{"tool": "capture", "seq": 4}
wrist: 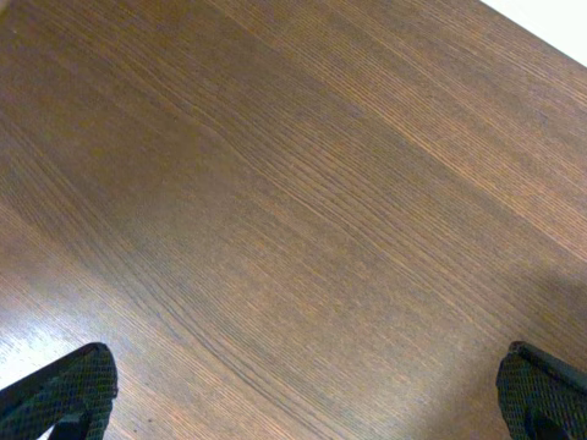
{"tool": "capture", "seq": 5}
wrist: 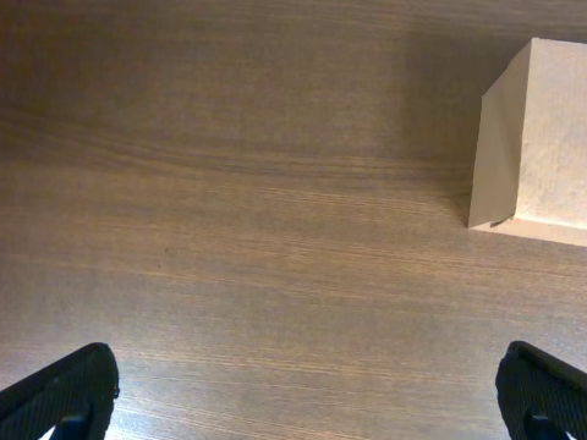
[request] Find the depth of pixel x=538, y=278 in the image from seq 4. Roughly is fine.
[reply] 0.34 m
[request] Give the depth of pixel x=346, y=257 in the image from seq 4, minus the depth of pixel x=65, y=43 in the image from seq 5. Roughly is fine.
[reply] -0.08 m
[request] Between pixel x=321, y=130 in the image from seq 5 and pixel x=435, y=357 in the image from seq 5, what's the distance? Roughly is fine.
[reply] 0.24 m
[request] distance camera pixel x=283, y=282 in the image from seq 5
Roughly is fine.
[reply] 0.37 m
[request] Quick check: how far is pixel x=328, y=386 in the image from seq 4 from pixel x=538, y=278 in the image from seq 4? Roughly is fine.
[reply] 0.21 m
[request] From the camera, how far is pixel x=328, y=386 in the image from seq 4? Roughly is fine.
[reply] 0.36 m
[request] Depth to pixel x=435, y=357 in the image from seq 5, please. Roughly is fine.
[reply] 0.35 m
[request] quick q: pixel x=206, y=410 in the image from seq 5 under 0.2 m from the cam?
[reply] No
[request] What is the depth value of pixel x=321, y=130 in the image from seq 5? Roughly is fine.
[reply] 0.39 m
